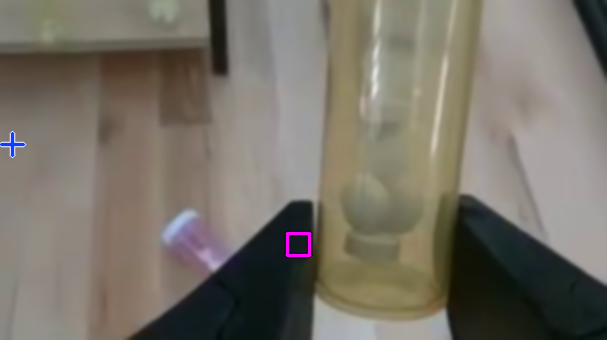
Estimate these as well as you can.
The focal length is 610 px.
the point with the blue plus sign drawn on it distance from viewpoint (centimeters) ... 42.8
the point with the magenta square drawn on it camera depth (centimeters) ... 8.9
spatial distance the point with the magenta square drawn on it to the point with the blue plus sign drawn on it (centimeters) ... 39.5
